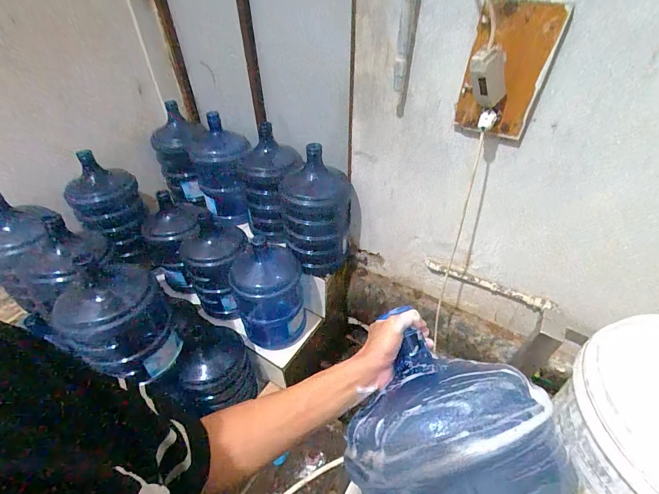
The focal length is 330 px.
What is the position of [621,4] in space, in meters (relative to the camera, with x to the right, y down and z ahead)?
(0.553, -0.461, 0.620)

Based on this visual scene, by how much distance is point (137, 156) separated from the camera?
1.35 metres

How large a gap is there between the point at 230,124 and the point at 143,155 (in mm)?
405

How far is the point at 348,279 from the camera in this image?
1500mm

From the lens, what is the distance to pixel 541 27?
68.3 cm

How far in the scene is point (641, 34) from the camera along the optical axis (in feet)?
2.09

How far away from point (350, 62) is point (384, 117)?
0.28m

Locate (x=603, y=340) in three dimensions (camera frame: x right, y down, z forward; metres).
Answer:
(0.404, 0.138, 0.482)

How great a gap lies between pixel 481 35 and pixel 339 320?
4.089 ft

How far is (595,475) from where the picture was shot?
0.44 metres

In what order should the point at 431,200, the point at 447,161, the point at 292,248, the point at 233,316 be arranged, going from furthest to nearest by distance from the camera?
the point at 233,316 → the point at 292,248 → the point at 431,200 → the point at 447,161

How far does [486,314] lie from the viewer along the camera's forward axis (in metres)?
1.20

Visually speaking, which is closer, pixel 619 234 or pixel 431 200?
pixel 619 234

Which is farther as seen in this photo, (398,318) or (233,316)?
(233,316)

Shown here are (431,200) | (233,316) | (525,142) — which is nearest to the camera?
(525,142)

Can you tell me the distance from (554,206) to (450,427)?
2.802ft

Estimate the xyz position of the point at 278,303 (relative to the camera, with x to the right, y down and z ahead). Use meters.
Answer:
(-0.208, 0.233, 1.343)

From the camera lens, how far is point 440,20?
0.86m

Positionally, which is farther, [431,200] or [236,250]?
[236,250]

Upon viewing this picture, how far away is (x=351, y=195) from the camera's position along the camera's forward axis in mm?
1345

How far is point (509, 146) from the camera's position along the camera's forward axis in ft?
2.84

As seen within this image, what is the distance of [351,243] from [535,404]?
1.10 m

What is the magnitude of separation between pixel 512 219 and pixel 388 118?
50.0cm
